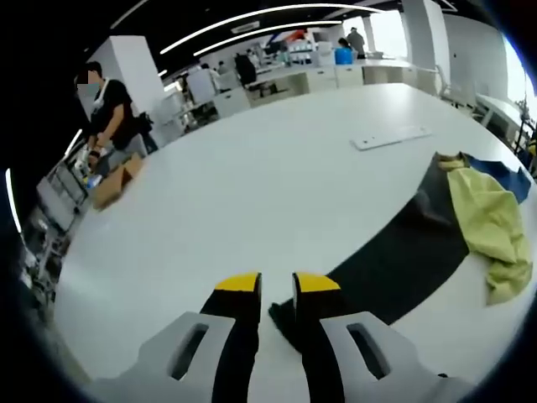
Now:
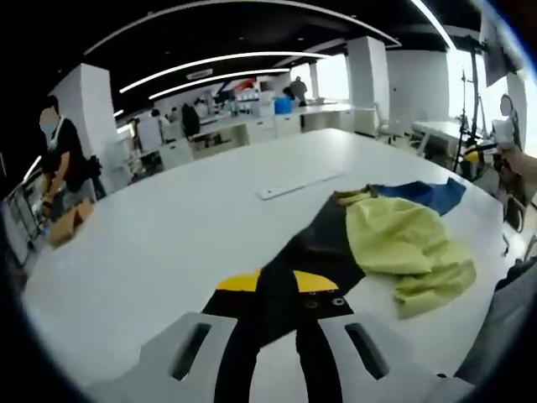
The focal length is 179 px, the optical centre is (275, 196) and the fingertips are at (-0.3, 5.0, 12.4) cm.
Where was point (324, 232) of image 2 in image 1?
[435, 198]
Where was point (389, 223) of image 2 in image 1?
[488, 201]
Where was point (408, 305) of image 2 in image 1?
[495, 293]
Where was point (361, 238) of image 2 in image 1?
[466, 212]
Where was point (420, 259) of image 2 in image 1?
[509, 247]
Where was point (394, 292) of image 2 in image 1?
[487, 276]
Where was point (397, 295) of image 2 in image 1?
[488, 280]
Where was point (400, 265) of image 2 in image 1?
[496, 249]
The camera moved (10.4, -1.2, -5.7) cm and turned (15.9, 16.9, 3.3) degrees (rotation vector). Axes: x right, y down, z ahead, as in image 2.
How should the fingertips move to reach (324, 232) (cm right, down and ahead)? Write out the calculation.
Match in image 1: (435, 198)
Lens distortion: too large to triangulate
Estimated depth ~ 33.1 cm
Right of the camera ~ 9.3 cm
Down from the camera ~ 6.8 cm
Offset = (right, down, depth) - fingertips = (9.3, 6.8, 33.1) - (-0.3, 5.0, 12.4) = (9.6, 1.8, 20.7) cm
Between the fingers? no
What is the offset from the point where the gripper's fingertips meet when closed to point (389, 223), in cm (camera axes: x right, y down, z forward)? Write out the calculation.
Match in image 1: (488, 201)
Lens distortion: too large to triangulate
Estimated depth ~ 28.4 cm
Right of the camera ~ 21.5 cm
Down from the camera ~ 5.1 cm
Offset = (right, down, depth) - fingertips = (21.5, 5.1, 28.4) - (-0.3, 5.0, 12.4) = (21.8, 0.1, 16.0) cm
Between the fingers? no
